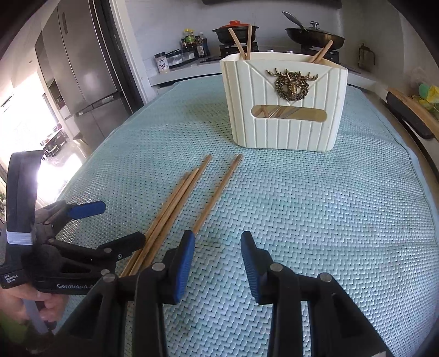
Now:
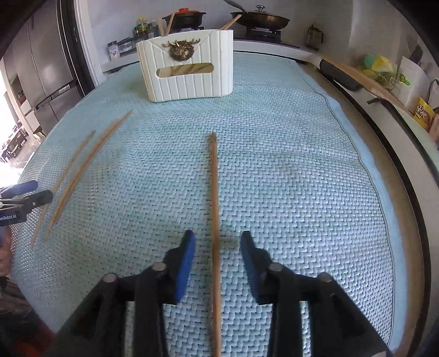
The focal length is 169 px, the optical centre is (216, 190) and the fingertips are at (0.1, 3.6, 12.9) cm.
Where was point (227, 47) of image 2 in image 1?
[343, 91]
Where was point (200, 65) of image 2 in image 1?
[310, 110]
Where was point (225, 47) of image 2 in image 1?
[342, 91]
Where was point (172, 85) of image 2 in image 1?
[272, 130]
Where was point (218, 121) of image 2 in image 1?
[338, 200]
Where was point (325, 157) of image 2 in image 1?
[417, 243]
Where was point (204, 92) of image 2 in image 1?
[308, 145]
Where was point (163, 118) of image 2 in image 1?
[267, 181]
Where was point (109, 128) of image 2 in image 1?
[185, 183]
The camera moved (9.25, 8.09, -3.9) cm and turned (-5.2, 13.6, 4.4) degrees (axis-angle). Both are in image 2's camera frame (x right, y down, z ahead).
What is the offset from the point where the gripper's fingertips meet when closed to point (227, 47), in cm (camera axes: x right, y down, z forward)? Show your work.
In image 1: (343, 91)
Lens distortion: too large to triangulate
Depth by eye: about 19.2 cm
Right of the camera: about 1.7 cm
Down from the camera: about -22.2 cm
Offset = (right, down, depth) - fingertips = (1.7, -22.2, 19.2) - (0.1, 3.6, 12.9) = (1.6, -25.8, 6.3) cm
Between the fingers? no
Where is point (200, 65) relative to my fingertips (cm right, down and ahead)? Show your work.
In image 1: (310, 110)
Lens distortion: too large to triangulate
Depth by eye: about 21.5 cm
Right of the camera: about -2.7 cm
Down from the camera: about -19.9 cm
Offset = (right, down, depth) - fingertips = (-2.7, -19.9, 21.5) - (0.1, 3.6, 12.9) = (-2.8, -23.5, 8.6) cm
Between the fingers? no
